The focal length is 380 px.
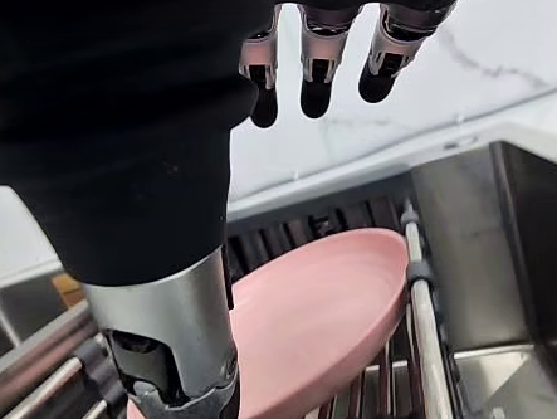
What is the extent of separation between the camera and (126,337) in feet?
0.252

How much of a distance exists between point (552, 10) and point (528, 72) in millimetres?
62

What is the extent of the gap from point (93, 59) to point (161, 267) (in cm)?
3.6

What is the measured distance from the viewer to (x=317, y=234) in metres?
0.368

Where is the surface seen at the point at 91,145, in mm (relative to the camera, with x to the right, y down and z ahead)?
(-24, -8, 49)

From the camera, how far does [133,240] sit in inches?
2.44

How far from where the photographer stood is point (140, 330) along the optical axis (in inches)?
2.95

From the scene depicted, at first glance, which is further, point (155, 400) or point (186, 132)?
point (155, 400)

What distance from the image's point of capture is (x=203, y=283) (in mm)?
75

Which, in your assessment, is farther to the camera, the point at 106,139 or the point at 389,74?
the point at 389,74

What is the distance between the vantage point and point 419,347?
0.418 ft

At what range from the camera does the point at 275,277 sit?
0.323 metres

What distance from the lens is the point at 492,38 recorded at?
1.426 feet

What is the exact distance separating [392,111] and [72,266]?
45.9cm

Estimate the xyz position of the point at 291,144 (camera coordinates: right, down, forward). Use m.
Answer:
(0.016, -0.086, 0.503)

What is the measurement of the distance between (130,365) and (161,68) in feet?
0.203

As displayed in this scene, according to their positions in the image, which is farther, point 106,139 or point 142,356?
point 142,356
